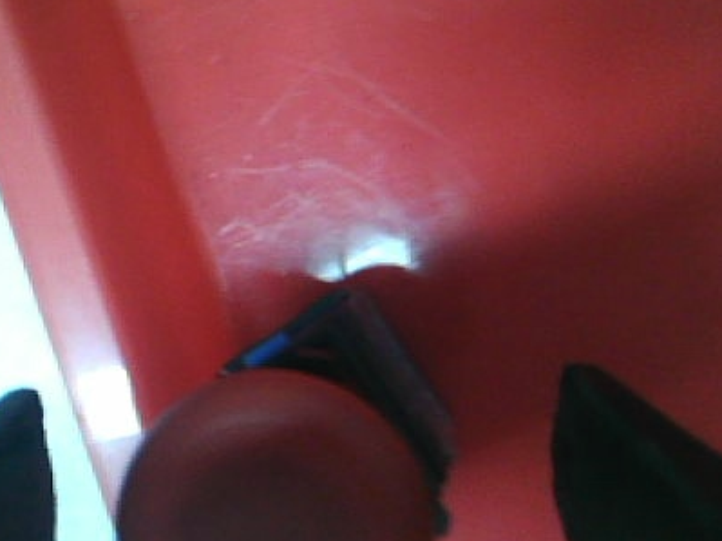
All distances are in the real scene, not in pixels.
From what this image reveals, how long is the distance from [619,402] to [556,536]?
0.081 m

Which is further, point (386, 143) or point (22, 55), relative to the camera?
point (386, 143)

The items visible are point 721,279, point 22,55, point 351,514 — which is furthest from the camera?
point 721,279

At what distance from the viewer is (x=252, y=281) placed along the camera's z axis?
0.585ft

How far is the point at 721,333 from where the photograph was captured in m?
0.172

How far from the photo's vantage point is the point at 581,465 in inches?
4.32

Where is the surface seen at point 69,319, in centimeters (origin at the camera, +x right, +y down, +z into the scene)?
(-5.1, 0.9, 15.3)

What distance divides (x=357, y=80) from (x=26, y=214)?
2.67 inches

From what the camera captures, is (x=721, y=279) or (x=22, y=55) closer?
(x=22, y=55)

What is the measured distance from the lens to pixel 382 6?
0.172m

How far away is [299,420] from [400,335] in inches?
2.99

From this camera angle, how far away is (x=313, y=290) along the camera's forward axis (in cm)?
17.8

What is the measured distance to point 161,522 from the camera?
0.105 meters

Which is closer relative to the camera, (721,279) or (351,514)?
(351,514)

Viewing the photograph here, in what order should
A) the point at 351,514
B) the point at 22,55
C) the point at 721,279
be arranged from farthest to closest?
the point at 721,279 > the point at 22,55 > the point at 351,514

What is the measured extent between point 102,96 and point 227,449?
0.088 meters

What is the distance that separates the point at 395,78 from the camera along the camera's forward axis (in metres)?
0.173

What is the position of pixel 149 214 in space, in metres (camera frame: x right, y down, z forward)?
(-0.040, -0.011, 0.167)

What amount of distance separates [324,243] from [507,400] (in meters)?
0.046

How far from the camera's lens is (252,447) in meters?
0.103

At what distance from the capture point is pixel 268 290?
0.586 ft

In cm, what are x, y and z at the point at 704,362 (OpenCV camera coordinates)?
(6.3, 1.7, 17.3)

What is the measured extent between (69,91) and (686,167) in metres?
0.115
